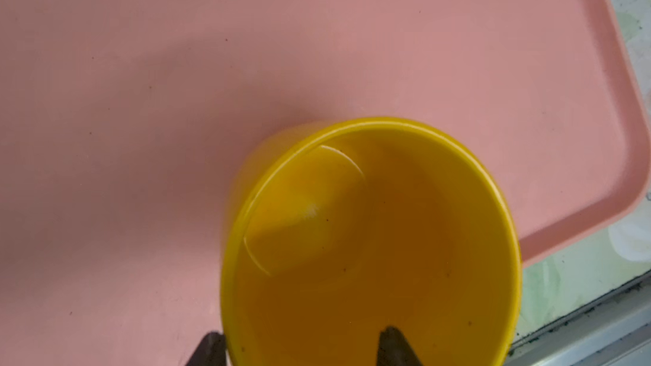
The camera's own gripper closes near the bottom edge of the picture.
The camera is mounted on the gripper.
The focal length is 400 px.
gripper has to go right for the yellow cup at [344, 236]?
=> Yes
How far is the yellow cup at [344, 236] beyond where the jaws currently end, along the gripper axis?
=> The yellow cup at [344, 236]: 8.7 cm.
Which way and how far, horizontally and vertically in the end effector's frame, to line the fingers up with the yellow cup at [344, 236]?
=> It's 2.1 cm to the right and 4.1 cm down in the gripper's frame.
